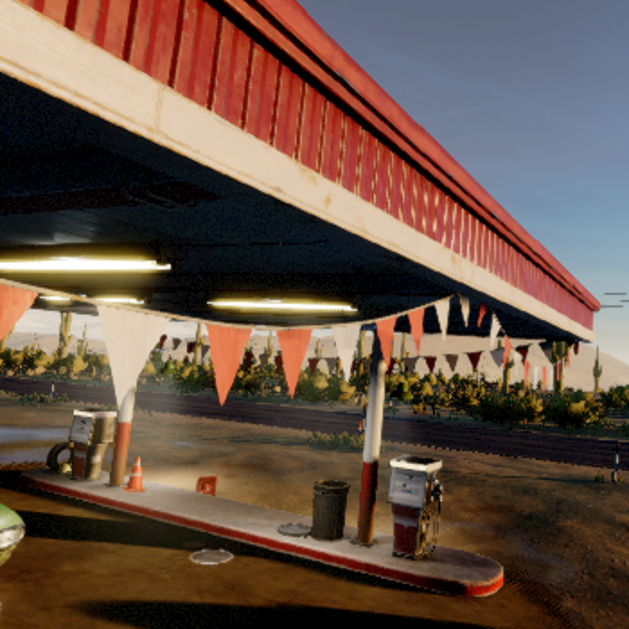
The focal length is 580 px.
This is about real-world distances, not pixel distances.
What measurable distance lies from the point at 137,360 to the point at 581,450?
22.1 m

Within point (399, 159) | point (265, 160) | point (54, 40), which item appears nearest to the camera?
point (54, 40)

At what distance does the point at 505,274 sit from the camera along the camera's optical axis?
5.41m

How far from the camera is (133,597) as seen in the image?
8.36 metres

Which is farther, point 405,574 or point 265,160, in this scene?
point 405,574

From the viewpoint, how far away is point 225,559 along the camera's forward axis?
9846 mm

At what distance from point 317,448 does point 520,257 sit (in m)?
15.2

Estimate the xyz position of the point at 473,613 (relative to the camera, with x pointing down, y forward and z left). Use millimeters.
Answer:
(4107, 7892, -2242)

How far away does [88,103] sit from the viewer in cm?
176

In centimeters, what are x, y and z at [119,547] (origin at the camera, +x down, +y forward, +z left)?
(378, 1035, 307)

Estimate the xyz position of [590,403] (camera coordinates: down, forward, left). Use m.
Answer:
(6.26, 38.35, -19.61)

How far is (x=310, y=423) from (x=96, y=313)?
11.8 meters

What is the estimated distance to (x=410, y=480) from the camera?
31.1 ft

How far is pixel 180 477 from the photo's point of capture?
612 inches

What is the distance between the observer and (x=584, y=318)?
380 inches

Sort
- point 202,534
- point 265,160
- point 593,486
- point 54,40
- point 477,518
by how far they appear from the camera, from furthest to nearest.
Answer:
point 593,486 → point 477,518 → point 202,534 → point 265,160 → point 54,40

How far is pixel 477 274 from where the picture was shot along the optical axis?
4634 mm

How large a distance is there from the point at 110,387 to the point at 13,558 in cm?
3699

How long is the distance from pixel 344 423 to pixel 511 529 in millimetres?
15646

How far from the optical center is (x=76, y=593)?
8.47 metres

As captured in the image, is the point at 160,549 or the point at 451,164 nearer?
the point at 451,164

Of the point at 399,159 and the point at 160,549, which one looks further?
the point at 160,549

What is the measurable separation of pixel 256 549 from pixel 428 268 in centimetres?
801
